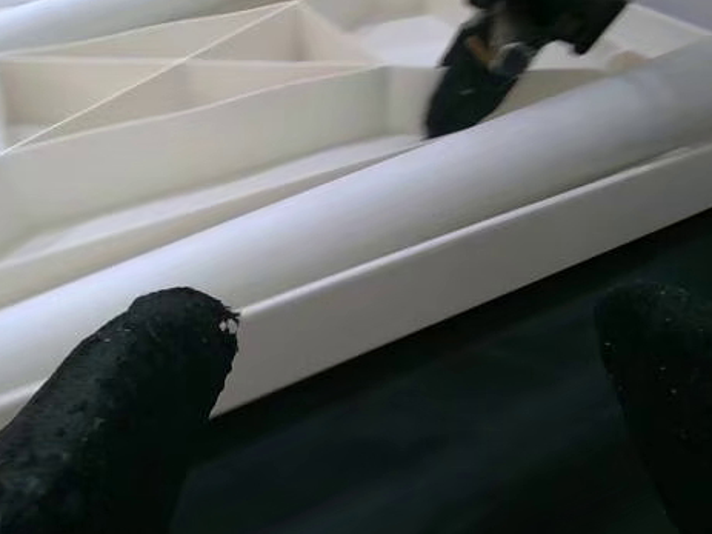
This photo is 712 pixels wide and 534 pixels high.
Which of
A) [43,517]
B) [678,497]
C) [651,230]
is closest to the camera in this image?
[43,517]

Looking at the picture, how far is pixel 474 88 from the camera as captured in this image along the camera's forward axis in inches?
10.57

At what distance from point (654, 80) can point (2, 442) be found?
0.244 m

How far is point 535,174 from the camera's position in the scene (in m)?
0.218

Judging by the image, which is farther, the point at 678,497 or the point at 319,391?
the point at 319,391

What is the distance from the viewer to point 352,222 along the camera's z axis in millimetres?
199

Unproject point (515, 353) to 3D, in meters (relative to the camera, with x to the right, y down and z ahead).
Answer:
(0.060, 0.032, 0.234)

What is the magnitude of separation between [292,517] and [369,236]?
3.61 inches

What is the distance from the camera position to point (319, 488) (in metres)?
0.203

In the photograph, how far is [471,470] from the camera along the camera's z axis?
21.0 cm

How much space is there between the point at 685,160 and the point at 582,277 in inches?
2.44

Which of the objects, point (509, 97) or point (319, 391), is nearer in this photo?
point (319, 391)

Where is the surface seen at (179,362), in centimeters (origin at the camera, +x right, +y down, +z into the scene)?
(-2.3, 1.2, 8.2)

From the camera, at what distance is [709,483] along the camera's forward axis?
7.2 cm

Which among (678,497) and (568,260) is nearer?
(678,497)

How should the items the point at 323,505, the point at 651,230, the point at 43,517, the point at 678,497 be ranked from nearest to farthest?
the point at 43,517 → the point at 678,497 → the point at 323,505 → the point at 651,230

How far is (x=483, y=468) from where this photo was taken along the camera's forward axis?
0.210 meters

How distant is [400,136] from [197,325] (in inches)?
9.26

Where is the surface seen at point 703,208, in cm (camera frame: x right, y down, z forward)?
(15.6, -2.6, 27.7)

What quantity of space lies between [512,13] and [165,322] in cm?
20.5

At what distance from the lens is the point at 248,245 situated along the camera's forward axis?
19.0 cm

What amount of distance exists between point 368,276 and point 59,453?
0.485ft

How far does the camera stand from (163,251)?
190 millimetres
